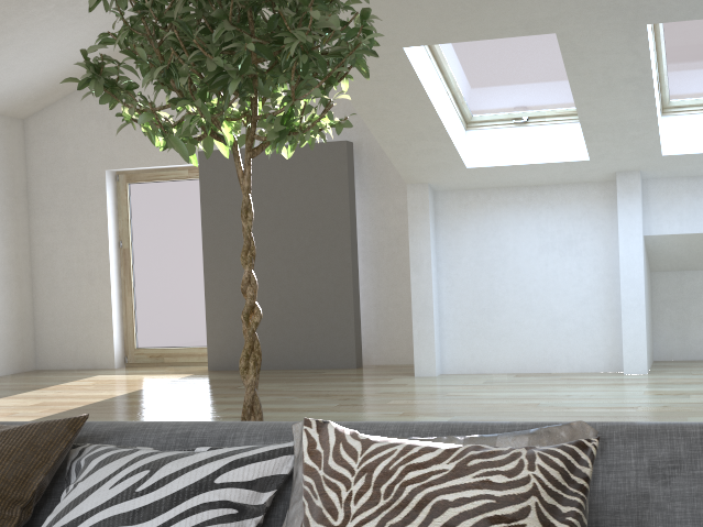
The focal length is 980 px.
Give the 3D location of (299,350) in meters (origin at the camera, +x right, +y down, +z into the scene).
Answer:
(-0.51, 0.87, 9.85)

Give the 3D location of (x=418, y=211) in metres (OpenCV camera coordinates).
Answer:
(0.60, -0.46, 8.68)

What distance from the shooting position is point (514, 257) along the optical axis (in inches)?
336

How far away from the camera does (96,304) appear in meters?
11.0

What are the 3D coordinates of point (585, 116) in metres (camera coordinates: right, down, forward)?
(1.77, -1.12, 7.26)

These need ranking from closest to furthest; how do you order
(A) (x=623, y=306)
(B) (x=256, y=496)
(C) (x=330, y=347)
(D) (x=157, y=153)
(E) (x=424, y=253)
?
(B) (x=256, y=496)
(A) (x=623, y=306)
(E) (x=424, y=253)
(C) (x=330, y=347)
(D) (x=157, y=153)

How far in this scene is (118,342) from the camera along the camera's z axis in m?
11.0

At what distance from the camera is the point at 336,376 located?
904cm

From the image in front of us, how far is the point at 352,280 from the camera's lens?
9647 millimetres

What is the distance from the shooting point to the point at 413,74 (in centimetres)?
697

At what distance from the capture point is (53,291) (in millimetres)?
11206

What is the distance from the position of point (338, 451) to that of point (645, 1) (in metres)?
4.92

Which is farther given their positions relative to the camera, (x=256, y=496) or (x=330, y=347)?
(x=330, y=347)

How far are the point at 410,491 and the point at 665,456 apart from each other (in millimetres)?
542

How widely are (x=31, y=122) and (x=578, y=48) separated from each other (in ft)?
22.8

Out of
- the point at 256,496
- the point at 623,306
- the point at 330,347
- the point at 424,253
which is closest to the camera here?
the point at 256,496

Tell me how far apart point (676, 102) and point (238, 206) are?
4507mm

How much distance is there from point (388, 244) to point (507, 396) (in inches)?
120

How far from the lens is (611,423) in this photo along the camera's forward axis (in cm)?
193

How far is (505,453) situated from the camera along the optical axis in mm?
1663

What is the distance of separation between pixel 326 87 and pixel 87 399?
20.5 ft

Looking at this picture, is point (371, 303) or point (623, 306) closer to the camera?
point (623, 306)

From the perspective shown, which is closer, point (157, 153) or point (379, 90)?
point (379, 90)
